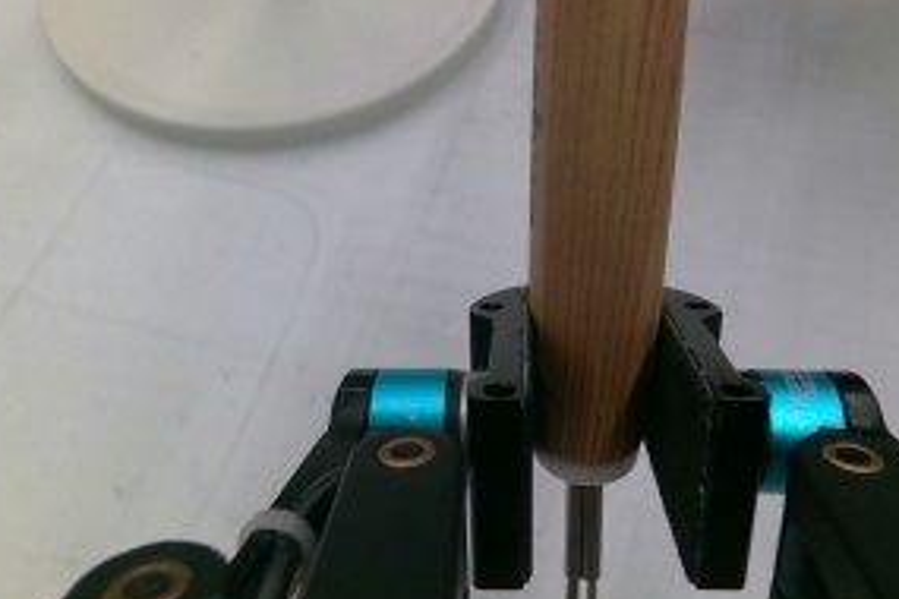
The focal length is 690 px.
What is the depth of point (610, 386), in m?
0.096
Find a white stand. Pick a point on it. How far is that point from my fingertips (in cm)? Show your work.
Where the fingertips would meet: at (582, 361), depth ≈ 11.4 cm
White stand: at (238, 42), depth ≈ 28.9 cm
Forward = object depth - fingertip depth = 28.9 - 11.4 = 17.5 cm
Right of the fingertips ≈ -13.1 cm
Down from the fingertips ≈ -12.4 cm
Total distance = √(forward² + right² + down²) = √(17.5² + (-13.1)² + (-12.4)²) = 25.1 cm
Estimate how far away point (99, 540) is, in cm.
21.0
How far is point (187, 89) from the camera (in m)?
0.277
